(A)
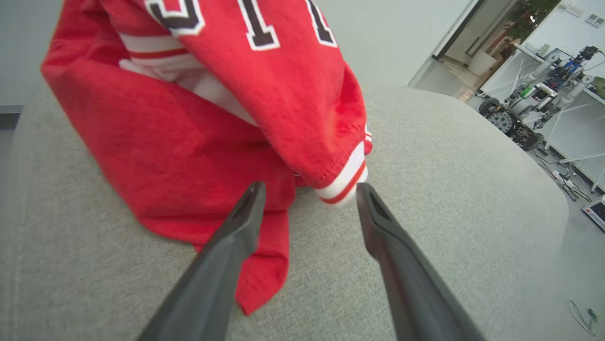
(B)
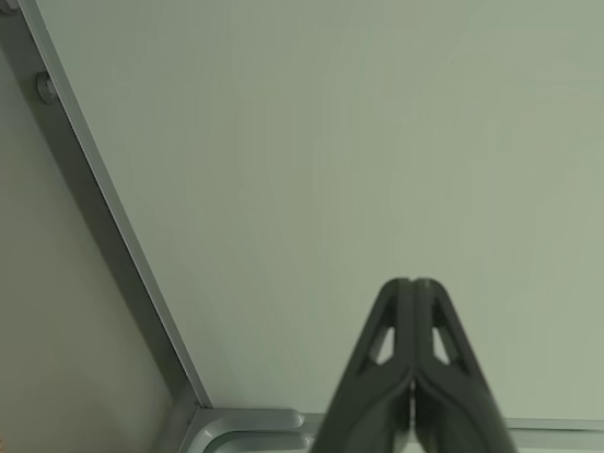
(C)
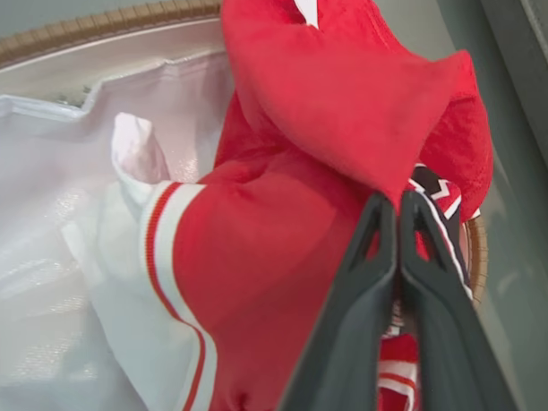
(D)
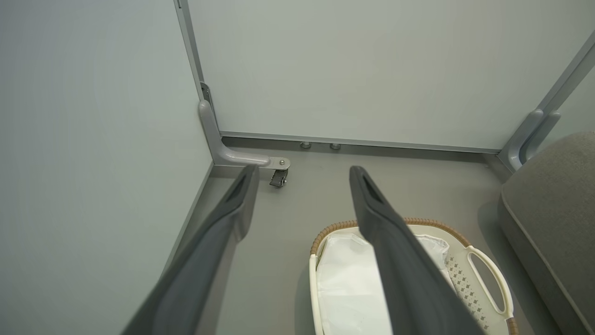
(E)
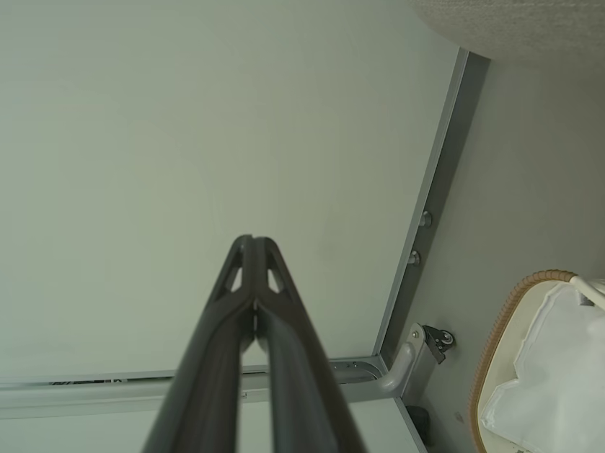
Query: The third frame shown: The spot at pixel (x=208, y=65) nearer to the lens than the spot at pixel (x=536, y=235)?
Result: yes
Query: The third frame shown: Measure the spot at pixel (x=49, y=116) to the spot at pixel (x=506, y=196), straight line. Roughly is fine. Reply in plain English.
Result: Straight-line distance, the spot at pixel (x=49, y=116) to the spot at pixel (x=506, y=196): 414 mm.
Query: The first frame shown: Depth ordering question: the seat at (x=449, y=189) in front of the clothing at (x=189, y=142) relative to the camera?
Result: no
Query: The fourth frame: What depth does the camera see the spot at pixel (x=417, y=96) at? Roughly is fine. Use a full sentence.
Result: By my estimate, the spot at pixel (x=417, y=96) is 611 mm from the camera.
